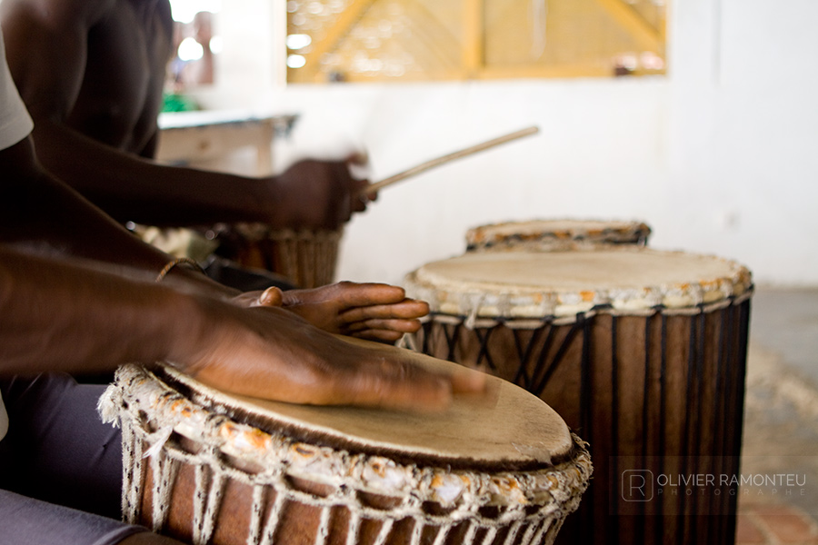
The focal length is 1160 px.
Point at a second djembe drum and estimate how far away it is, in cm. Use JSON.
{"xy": [283, 251], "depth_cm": 193.6}
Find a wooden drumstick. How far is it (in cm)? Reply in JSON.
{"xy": [448, 159], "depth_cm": 164.7}
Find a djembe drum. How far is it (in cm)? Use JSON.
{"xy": [555, 234], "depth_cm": 163.6}
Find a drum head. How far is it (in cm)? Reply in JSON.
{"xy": [419, 433], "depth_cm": 92.0}
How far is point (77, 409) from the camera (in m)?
1.07
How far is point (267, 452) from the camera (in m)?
0.88
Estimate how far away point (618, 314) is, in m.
1.23
